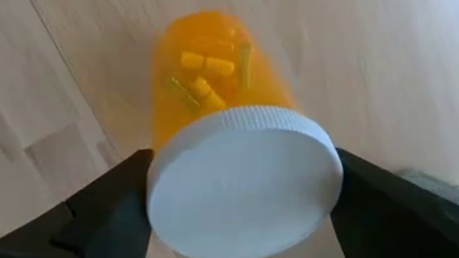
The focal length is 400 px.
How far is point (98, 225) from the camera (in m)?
0.07
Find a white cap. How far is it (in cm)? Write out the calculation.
Pixel: (245, 176)
Endpoints: (148, 184), (341, 184)
Size in the image = 341 − 148 = 193 px
Real size ≈ 4.4 cm
Distance from the camera = focal length × real size / size in the image = 400 × 4.4 / 193 = 9.1 cm
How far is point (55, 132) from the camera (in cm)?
25.5
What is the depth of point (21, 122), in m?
0.25
